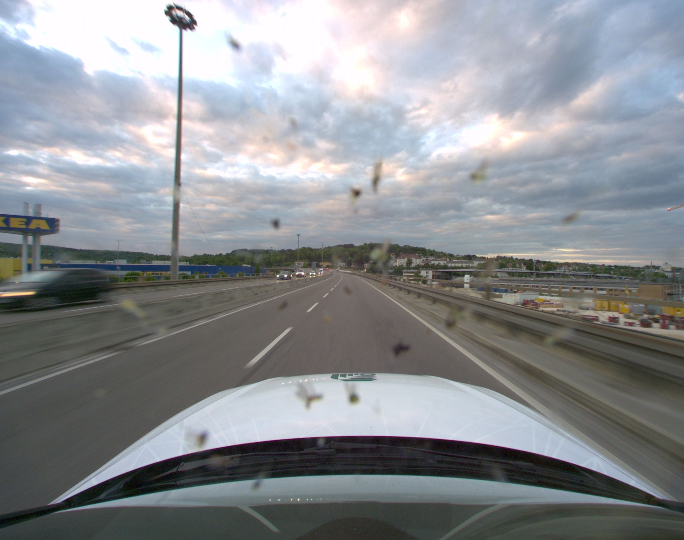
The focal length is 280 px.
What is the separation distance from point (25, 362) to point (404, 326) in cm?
732

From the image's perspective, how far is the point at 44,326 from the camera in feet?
17.6

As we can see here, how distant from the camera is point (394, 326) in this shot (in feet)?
23.9

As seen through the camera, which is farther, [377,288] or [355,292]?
[377,288]

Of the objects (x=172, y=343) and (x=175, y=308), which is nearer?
(x=172, y=343)

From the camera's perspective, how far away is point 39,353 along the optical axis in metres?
5.14

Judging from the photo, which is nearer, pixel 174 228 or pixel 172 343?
pixel 172 343

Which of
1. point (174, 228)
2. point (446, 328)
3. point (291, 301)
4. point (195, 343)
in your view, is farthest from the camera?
point (174, 228)

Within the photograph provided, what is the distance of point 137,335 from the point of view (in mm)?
6629

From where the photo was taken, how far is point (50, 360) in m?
4.77

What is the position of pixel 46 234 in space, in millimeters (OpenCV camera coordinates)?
(-64879, -7754, 62590)

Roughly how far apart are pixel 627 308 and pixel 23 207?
130 meters

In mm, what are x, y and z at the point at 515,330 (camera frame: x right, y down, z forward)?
(3395, 1166, 5283)

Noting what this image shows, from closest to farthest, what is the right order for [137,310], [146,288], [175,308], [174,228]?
[137,310] < [175,308] < [146,288] < [174,228]

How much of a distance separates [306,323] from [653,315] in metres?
81.9

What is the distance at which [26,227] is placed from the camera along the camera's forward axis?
57902mm

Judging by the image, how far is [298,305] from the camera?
40.8 ft

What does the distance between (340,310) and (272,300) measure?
5.59m

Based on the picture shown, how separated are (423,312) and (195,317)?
25.1 feet

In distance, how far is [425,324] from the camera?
746 cm

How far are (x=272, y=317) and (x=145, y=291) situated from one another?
15527 millimetres

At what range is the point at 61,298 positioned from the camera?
441 inches

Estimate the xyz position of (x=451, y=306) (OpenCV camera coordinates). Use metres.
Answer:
(3.58, 1.15, 8.82)
